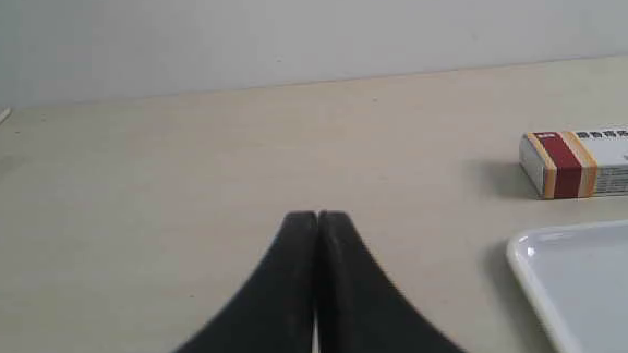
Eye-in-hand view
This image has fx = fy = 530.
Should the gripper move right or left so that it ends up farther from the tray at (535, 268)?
left
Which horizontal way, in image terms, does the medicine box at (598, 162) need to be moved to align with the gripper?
left
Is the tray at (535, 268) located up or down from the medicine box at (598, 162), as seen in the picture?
down
